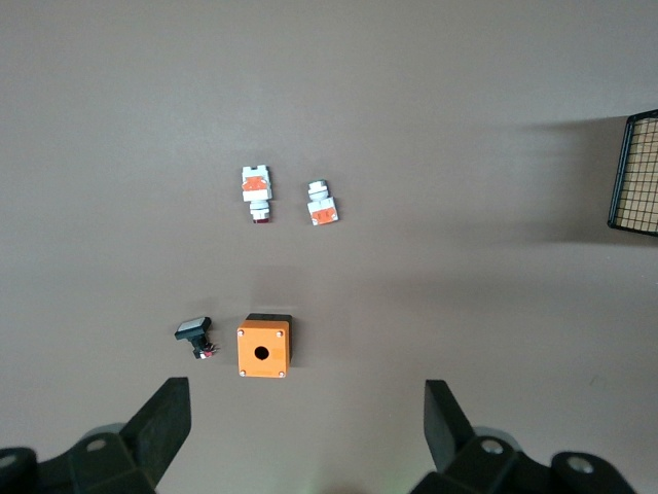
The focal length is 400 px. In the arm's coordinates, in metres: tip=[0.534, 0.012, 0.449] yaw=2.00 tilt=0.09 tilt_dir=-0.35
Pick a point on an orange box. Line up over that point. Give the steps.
Orange box: pixel (263, 333)
Spot straight below the gripper: (343, 247)
Gap right in the image ≈ -0.117 m
Gap up in the image ≈ -0.118 m
Image right, in the arm's axes = (cos(yaw), sin(yaw)) = (cos(2.00), sin(2.00)) = (-0.416, 0.909)
Image up, in the arm's axes = (-sin(yaw), cos(yaw)) = (-0.909, -0.416)
Move = gap right × image right + gap up × image up = -0.117 × (-0.416, 0.909) + (-0.118) × (-0.909, -0.416) = (0.156, -0.057) m
New position = tip + move = (0.534, 0.012) + (0.156, -0.057) = (0.690, -0.045) m
Distance to move = √(0.156² + (-0.057)²) = 0.166 m
Already lined up (within 0.02 m)? 0.166 ≥ 0.02, so no
